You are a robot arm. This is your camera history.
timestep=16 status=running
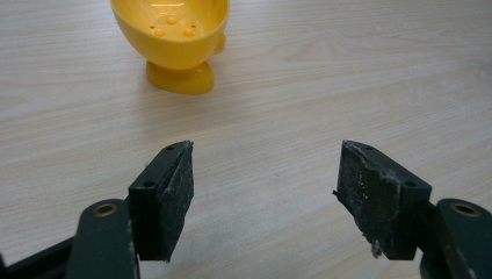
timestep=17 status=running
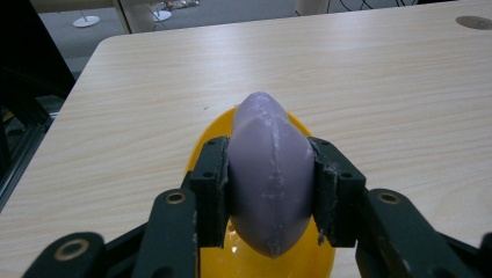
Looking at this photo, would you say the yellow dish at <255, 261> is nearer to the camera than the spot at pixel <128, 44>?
yes
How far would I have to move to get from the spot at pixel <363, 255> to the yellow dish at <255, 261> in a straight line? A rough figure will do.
4 inches
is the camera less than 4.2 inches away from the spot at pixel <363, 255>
yes
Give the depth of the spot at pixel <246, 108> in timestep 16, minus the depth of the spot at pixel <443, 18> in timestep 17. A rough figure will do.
-8 inches
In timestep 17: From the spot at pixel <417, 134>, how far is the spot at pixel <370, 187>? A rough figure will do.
3 inches
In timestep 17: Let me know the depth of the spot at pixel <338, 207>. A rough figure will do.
3 inches
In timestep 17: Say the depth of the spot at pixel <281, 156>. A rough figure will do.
3 inches
